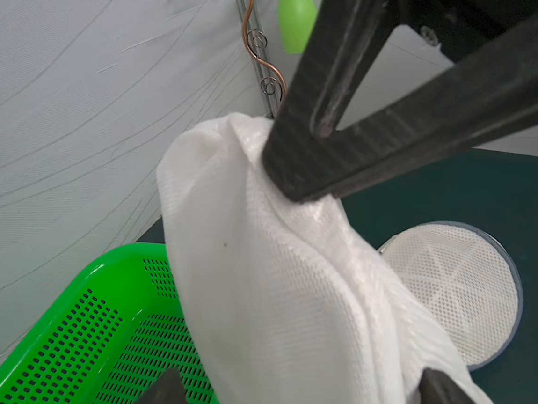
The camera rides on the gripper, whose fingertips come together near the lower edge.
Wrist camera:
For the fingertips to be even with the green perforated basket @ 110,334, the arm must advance 24.9 cm.
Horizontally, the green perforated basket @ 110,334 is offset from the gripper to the left.
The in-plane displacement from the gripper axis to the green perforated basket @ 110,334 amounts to 26.3 cm left and 24.9 cm down.
